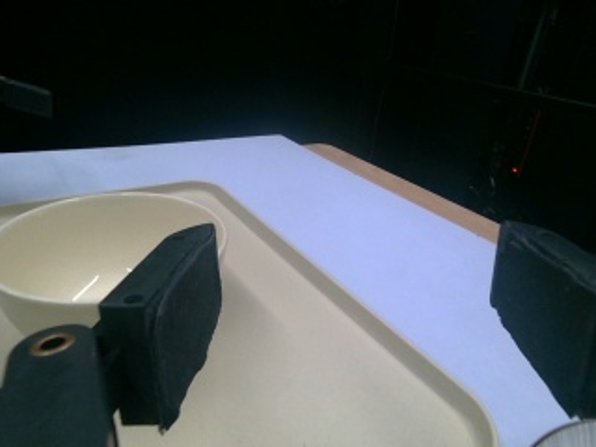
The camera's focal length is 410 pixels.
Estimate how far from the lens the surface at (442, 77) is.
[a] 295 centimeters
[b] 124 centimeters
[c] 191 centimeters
b
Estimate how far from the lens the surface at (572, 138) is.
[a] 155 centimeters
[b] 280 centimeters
a
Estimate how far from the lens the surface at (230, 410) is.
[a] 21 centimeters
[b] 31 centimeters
a
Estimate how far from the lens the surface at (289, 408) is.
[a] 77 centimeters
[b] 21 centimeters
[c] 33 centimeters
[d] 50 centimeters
b
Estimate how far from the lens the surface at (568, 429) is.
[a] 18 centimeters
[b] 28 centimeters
a
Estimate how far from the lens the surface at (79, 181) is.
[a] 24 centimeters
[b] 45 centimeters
b
